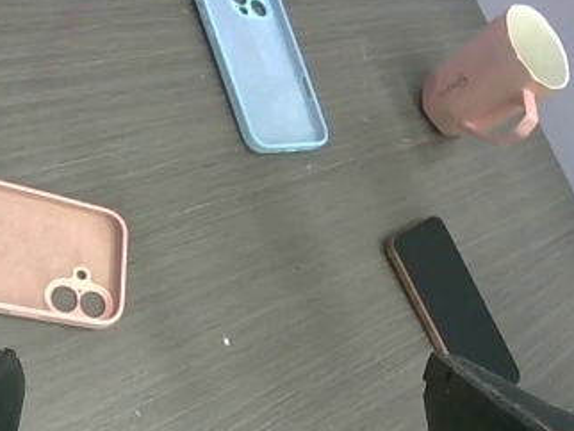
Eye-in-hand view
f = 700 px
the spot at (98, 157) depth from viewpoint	44.7 centimetres
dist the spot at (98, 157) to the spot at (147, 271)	8.0 centimetres
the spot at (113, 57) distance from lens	48.5 centimetres
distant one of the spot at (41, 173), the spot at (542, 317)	the spot at (542, 317)
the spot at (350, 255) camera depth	54.9 centimetres
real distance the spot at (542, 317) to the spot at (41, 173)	48.3 centimetres
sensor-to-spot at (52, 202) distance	41.0 centimetres
